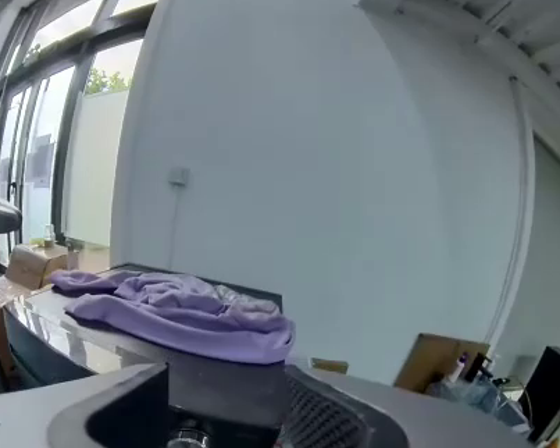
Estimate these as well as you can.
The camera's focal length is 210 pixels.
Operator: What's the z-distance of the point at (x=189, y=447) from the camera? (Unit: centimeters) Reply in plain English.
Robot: About 14.3 cm.
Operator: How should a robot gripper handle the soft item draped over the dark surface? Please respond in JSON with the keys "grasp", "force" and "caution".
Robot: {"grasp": "Pinch a raised fold from above", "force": "Light but firm enough to prevent slipping", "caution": "Lift slowly, as the loose fabric may drag or snag on nearby items"}
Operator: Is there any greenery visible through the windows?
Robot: Yes, some green foliage is visible through the windows.
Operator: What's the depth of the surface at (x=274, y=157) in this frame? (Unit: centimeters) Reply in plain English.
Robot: 90.4 cm or so.
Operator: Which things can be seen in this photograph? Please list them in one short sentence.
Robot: The photograph shows a crumpled purple cloth, a dark surface beneath it, a cardboard box, tall windows, a pale wall with a small wall-mounted box, a brown panel, assorted items at the right, and part of a black gripper.
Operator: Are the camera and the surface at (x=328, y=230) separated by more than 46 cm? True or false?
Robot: True.
